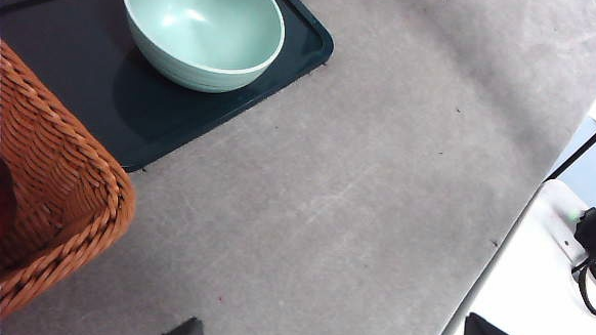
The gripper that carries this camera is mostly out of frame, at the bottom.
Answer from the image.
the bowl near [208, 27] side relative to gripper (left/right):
Left.
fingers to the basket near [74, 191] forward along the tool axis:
16.2 centimeters.
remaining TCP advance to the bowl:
34.2 centimeters.
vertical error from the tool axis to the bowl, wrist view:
8.4 centimeters up.
